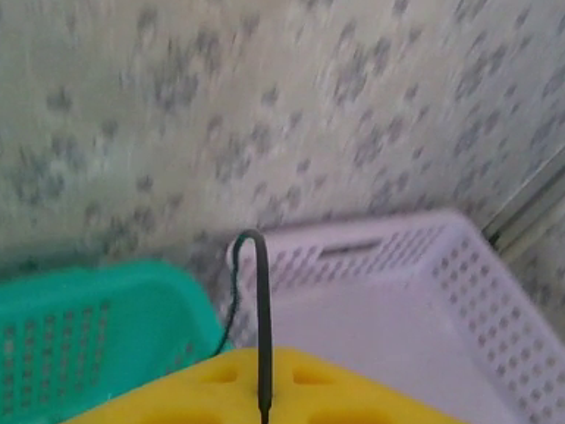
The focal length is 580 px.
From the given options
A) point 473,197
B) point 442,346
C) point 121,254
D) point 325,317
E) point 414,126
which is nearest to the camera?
point 121,254

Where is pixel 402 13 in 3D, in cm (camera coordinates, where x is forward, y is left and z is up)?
(31.4, -6.7, 11.0)

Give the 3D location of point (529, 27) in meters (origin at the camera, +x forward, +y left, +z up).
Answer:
(0.390, -0.168, 0.126)

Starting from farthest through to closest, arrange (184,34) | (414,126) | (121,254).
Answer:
(414,126) > (121,254) > (184,34)

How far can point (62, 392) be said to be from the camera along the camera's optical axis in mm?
360

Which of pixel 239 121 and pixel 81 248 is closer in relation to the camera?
pixel 239 121

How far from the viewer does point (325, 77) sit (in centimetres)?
32.7

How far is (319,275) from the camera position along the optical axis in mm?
496

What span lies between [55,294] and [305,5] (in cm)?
19.9

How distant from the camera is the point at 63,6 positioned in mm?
214

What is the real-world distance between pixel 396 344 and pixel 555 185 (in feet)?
0.895

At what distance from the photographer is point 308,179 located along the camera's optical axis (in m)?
0.413

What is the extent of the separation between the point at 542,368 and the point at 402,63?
291 millimetres

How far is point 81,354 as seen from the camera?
1.143ft

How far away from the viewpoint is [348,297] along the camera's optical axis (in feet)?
1.728

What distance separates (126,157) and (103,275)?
71mm

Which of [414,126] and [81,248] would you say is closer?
[81,248]

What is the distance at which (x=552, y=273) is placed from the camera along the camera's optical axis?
682 mm

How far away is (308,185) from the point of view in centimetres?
42.0

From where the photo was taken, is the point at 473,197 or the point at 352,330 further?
the point at 473,197

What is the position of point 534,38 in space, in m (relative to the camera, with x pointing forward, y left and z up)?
(0.406, -0.179, 0.123)

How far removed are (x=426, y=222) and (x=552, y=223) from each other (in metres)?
0.238

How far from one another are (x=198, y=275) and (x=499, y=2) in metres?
0.282
